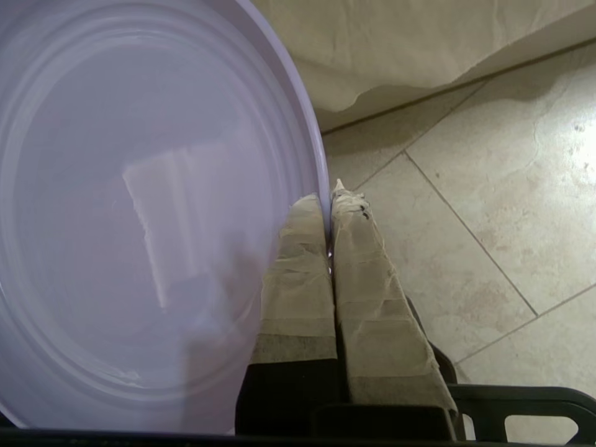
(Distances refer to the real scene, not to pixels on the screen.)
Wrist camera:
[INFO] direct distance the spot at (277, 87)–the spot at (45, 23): 0.102 m
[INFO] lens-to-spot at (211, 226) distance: 0.176 m
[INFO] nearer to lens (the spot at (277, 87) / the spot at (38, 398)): the spot at (277, 87)
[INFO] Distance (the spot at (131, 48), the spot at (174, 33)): 0.021 m
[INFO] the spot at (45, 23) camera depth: 0.160 m
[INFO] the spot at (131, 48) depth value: 0.165 m
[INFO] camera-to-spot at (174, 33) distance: 0.159 m
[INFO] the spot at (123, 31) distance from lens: 0.163 m
